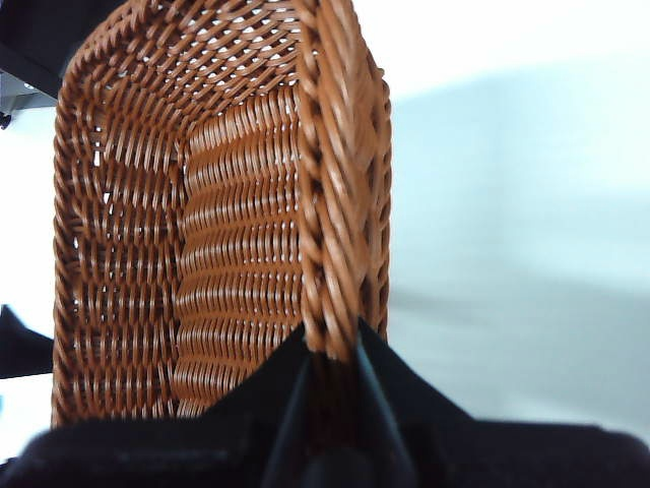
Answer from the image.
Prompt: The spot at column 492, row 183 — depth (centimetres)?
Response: 29cm

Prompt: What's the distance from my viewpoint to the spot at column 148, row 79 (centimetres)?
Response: 23cm

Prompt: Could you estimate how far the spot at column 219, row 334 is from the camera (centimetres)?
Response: 22cm

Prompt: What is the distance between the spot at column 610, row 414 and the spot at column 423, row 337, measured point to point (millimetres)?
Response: 103mm

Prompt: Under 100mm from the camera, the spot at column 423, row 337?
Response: No

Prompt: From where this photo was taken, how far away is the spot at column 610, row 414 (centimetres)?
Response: 22cm

